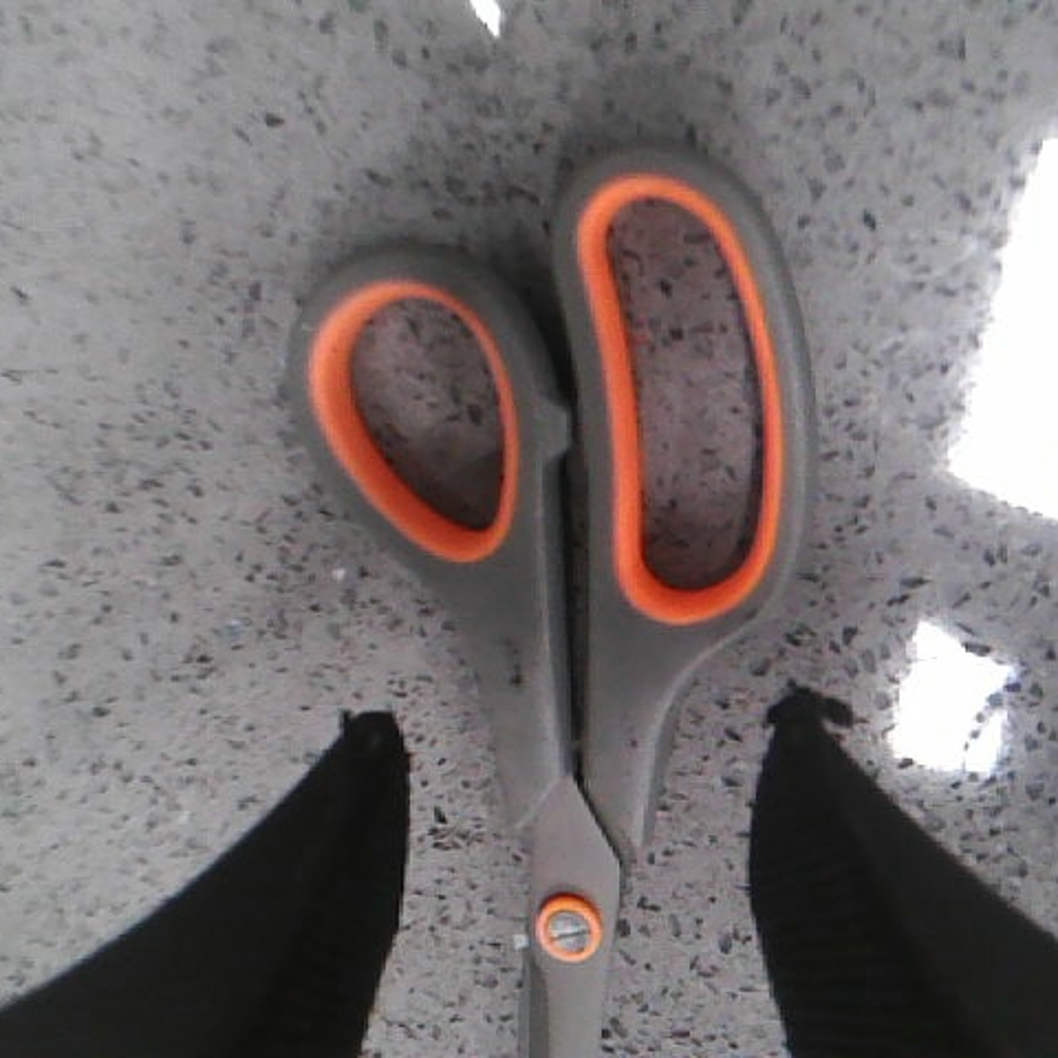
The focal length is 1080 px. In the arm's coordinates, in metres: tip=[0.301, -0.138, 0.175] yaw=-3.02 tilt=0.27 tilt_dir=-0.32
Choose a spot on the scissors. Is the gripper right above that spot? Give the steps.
Scissors: at (580, 759)
Where the gripper would land: (648, 645)
Gap right in the image ≈ -0.010 m
Gap up in the image ≈ -0.021 m
Image right, in the arm's axes = (cos(yaw), sin(yaw)) = (cos(-3.02), sin(-3.02)) = (-0.993, -0.121)
Image up, in the arm's axes = (-sin(yaw), cos(yaw)) = (0.121, -0.993)
Move = gap right × image right + gap up × image up = -0.010 × (-0.993, -0.121) + (-0.021) × (0.121, -0.993) = (0.007, 0.022) m
New position = tip + move = (0.301, -0.138) + (0.007, 0.022) = (0.308, -0.116) m
Length of the move = √(0.007² + 0.022²) = 0.023 m
Lined up (within 0.02 m)? 0.023 ≥ 0.02, so no
